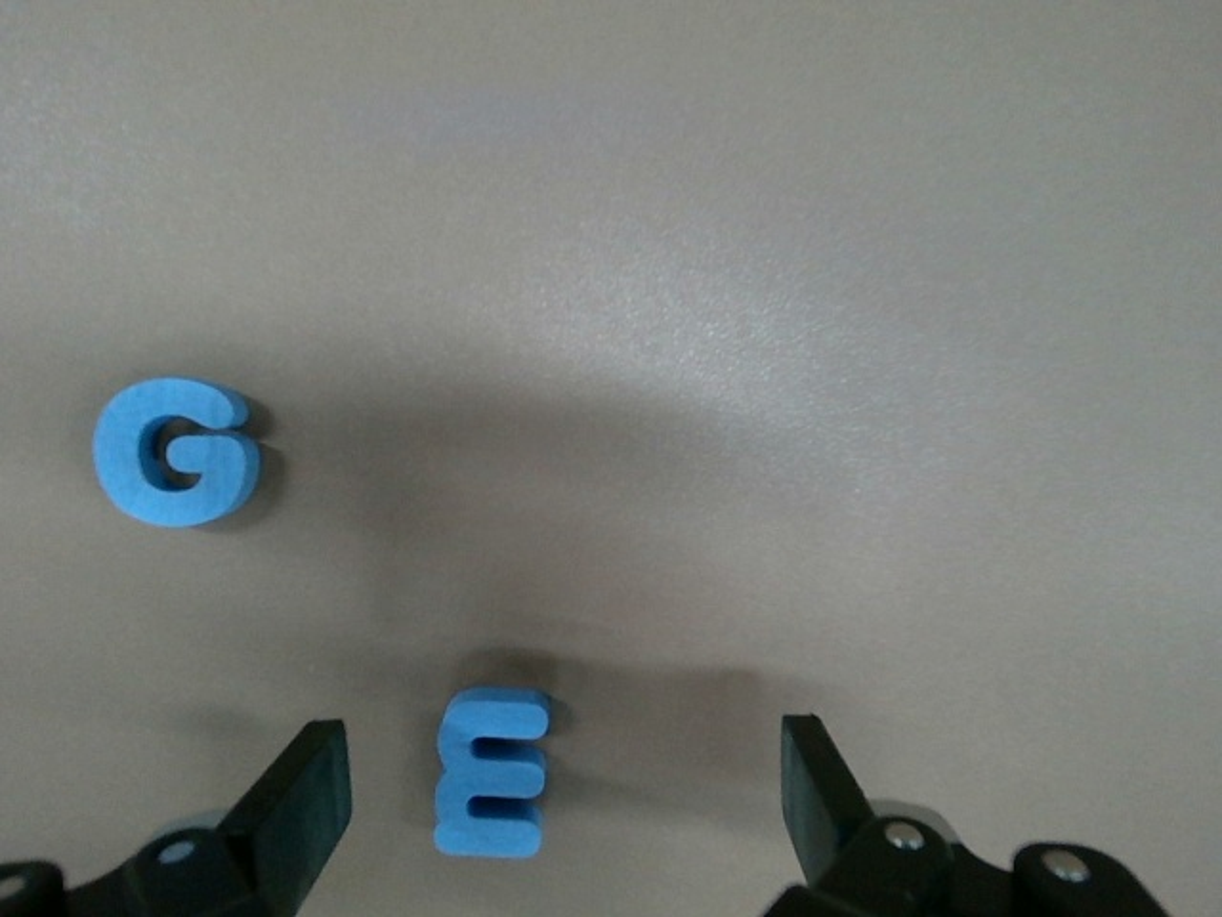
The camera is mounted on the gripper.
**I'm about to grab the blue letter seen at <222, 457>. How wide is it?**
3.3 cm

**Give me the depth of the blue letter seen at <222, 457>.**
15.3 cm

